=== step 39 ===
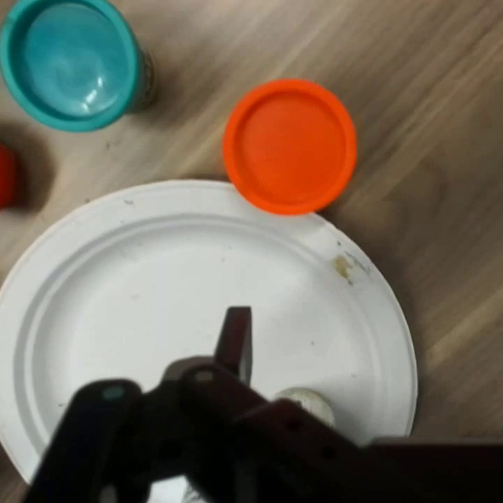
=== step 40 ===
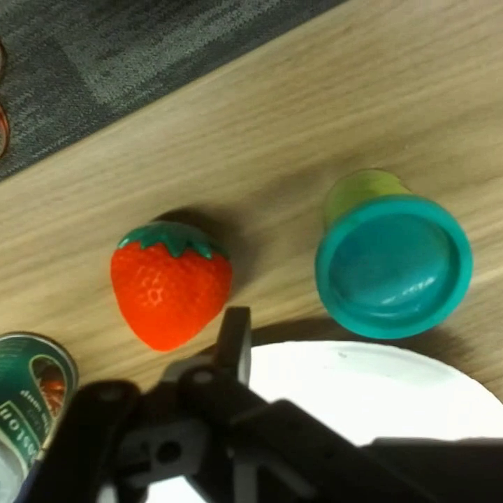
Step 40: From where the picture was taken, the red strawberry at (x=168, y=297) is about 0.184 m away.
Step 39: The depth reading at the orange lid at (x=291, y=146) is 0.195 m.
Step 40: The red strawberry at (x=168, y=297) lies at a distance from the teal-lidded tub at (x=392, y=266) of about 0.080 m.
